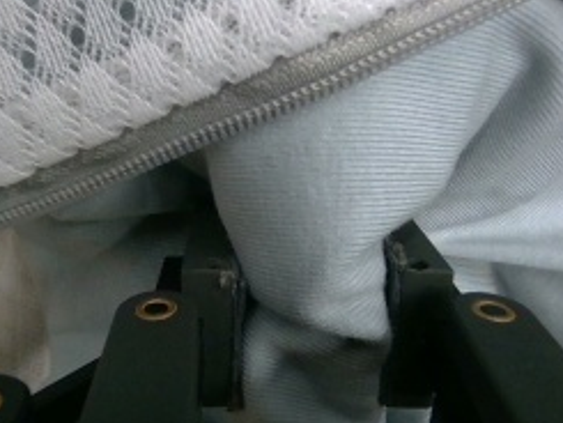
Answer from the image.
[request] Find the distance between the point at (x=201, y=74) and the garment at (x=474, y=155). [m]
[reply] Around 0.049 m
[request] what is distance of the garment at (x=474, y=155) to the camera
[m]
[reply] Around 0.088 m
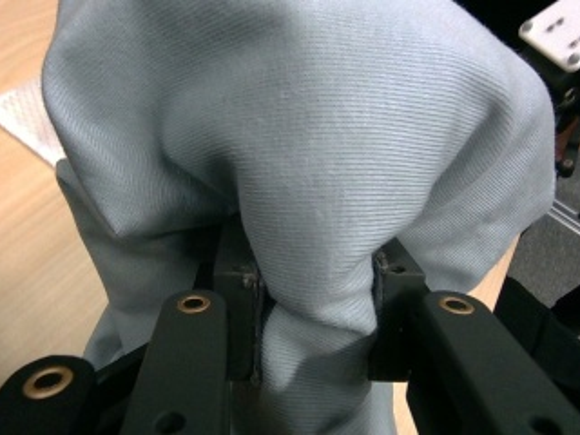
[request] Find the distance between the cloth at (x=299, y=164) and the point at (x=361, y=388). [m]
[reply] Around 0.051 m
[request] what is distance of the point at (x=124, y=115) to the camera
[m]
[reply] Around 0.080 m
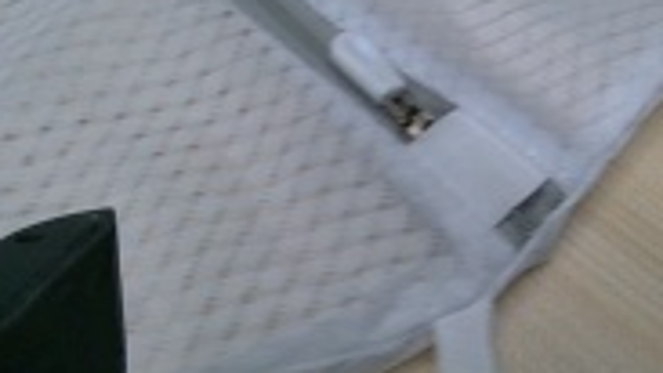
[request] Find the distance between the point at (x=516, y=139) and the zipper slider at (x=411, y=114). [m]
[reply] Around 0.023 m
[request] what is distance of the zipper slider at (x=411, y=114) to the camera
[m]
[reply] Around 0.171 m
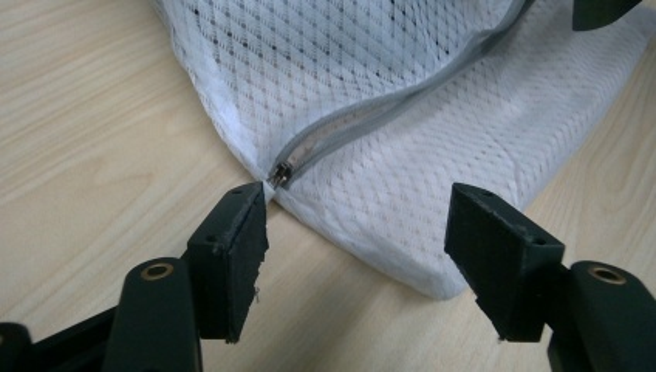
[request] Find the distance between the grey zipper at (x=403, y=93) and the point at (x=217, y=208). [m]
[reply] Around 0.119 m
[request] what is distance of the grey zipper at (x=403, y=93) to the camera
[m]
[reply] Around 0.167 m
